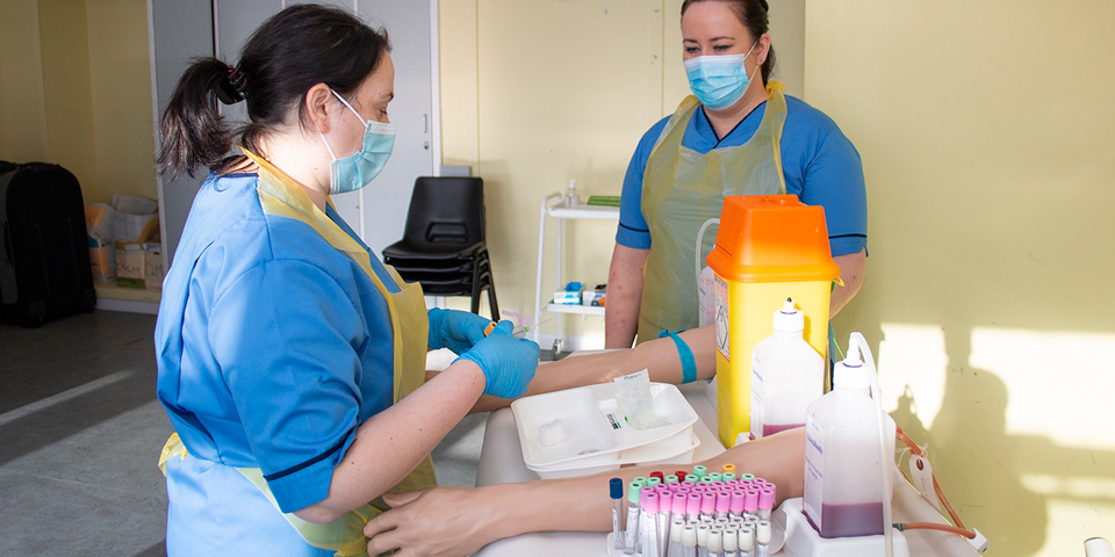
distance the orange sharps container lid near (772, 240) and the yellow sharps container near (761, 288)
6.1 cm
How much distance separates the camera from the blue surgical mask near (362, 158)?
125.4 cm
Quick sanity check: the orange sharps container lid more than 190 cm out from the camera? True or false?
false
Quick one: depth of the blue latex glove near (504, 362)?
112.4 cm
